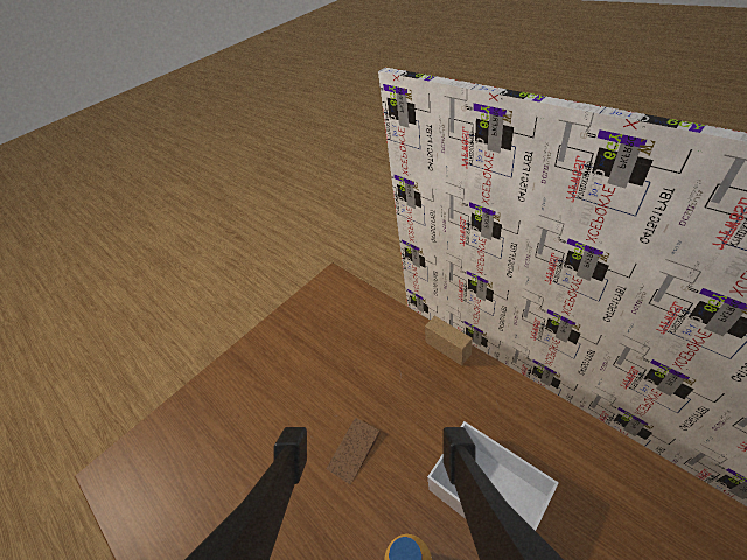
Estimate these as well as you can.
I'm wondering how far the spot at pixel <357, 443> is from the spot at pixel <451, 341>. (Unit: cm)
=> approximately 19.8 cm
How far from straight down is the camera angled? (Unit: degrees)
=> approximately 43°
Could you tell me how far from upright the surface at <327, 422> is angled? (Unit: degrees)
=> approximately 90°
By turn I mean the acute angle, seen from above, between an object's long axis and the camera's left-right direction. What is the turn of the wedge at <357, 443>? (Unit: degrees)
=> approximately 58°
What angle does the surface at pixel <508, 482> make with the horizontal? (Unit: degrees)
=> approximately 0°
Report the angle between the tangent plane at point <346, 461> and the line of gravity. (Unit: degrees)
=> approximately 82°
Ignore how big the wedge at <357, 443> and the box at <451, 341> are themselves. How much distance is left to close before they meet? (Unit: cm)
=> approximately 15.9 cm
